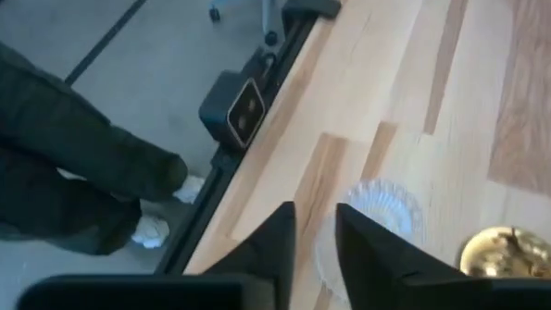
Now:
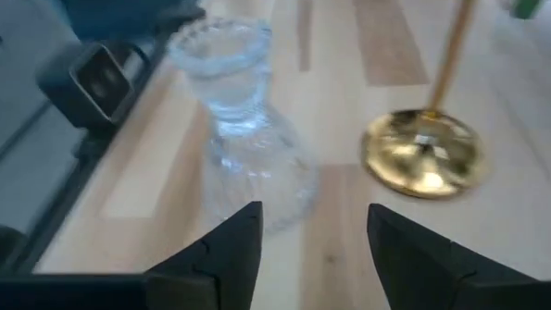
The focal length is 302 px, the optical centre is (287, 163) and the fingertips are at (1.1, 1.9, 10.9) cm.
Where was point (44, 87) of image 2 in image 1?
[204, 120]
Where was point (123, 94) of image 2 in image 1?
[258, 117]
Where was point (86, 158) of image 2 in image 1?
[221, 172]
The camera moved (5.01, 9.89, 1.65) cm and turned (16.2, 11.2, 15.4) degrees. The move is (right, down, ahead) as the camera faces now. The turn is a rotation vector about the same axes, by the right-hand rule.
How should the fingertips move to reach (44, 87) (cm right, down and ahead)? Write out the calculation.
Match in image 1: (204, 120)
Lens distortion: small
Without the rotation = (204, 120) rotated by (-16.2, -11.2, -15.4) degrees = (138, 240)
Shift in y = 240 - 87 = 153 px
Pixels from centre = 240 - 163 = 77 px
Depth = (focal length × move down - pixels from centre × move ahead) / shift = (302 × 9.89 - 77 × 1.65) / 153 = (2986.78 - 127.05) / 153 = 2859.73 / 153 = 18.7 cm
Right of the camera ≈ -15.2 cm
Down from the camera ≈ -4.8 cm
Offset = (right, down, depth) - fingertips = (-15.2, -4.8, 18.7) - (1.1, 1.9, 10.9) = (-16.3, -6.7, 7.8) cm
Between the fingers? no
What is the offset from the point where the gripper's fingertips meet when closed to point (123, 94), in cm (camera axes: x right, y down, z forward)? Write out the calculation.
Match in image 1: (258, 117)
Lens distortion: small
Without the rotation = (258, 117) rotated by (-16.2, -11.2, -15.4) degrees = (197, 220)
Shift in y = 220 - 94 = 126 px
Pixels from centre = 220 - 163 = 57 px
Depth = (focal length × move down - pixels from centre × move ahead) / shift = (302 × 9.89 - 57 × 1.65) / 126 = (2986.78 - 94.05) / 126 = 2892.73 / 126 = 23.0 cm
Right of the camera = (x - centre x) × depth / focal length = (123 - 287) × 23.0 / 302 = -12.5 cm
Down from the camera = (y - centre y) × depth / focal length = (94 - 163) × 23.0 / 302 = -5.3 cm
Offset = (right, down, depth) - fingertips = (-12.5, -5.3, 23.0) - (1.1, 1.9, 10.9) = (-13.6, -7.2, 12.1) cm
Between the fingers? no
